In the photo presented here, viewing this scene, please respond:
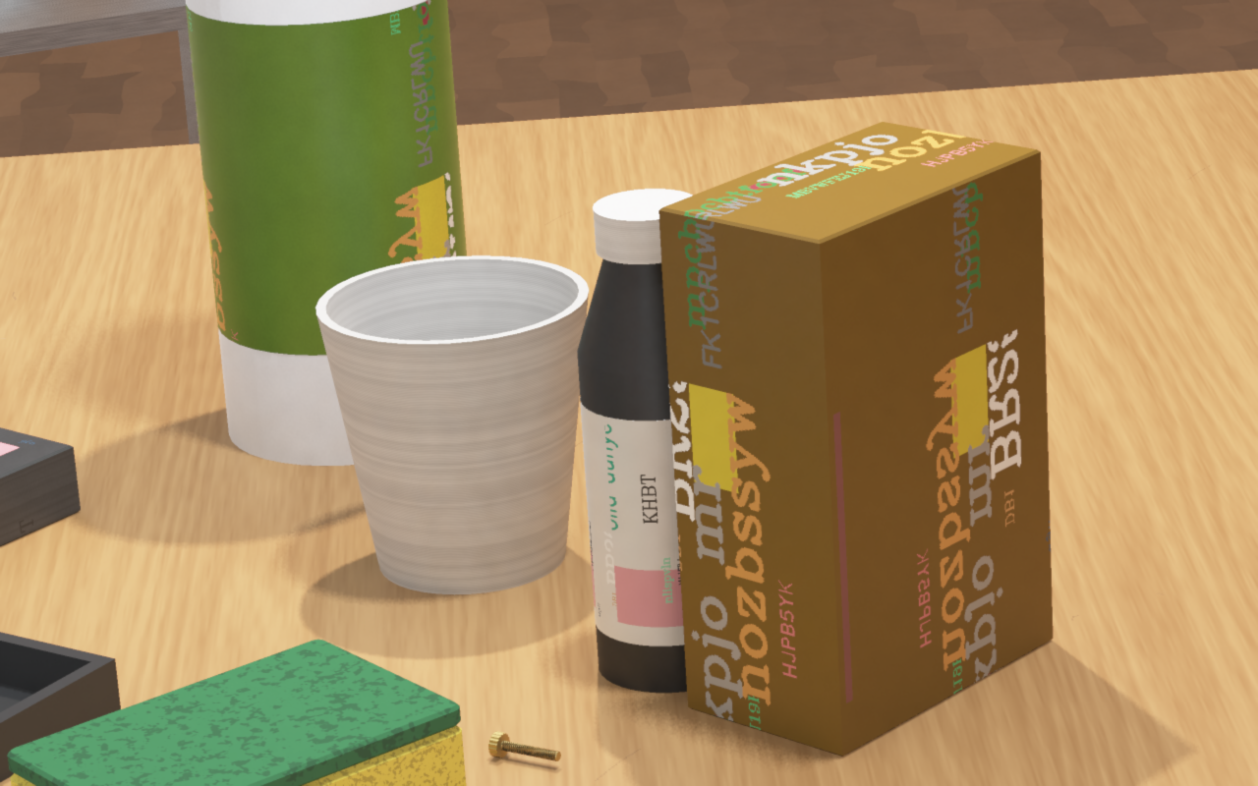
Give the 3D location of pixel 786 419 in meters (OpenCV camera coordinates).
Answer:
(0.043, 0.007, 1.090)

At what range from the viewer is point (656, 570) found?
1.150 meters

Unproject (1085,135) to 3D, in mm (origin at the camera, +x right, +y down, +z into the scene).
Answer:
(192, -109, 1675)

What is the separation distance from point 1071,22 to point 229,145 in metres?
3.042

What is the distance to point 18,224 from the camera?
1645mm

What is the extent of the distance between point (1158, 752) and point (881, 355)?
0.136 meters

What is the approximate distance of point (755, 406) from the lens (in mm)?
1097

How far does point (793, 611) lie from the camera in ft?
3.642

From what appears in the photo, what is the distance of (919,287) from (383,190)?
0.928 feet

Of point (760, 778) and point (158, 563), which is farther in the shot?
point (158, 563)

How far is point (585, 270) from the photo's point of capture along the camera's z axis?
60.72 inches

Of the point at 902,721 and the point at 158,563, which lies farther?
the point at 158,563

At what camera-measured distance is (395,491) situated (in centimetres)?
123.3

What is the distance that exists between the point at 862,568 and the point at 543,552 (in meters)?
0.171

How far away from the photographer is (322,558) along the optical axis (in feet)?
4.193

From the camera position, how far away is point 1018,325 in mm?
1138
